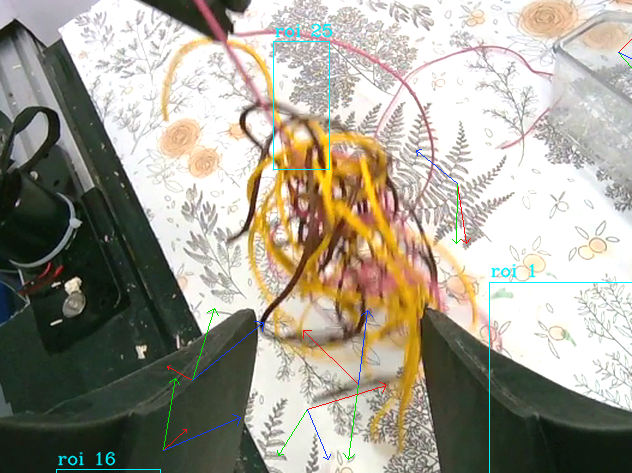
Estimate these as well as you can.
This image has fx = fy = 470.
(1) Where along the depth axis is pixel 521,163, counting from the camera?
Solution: Its depth is about 30.1 cm.
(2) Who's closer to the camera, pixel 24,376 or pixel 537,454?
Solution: Pixel 537,454 is nearer the lens.
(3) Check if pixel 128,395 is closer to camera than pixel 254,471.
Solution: yep
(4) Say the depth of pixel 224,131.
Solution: Roughly 39.6 cm from the viewpoint.
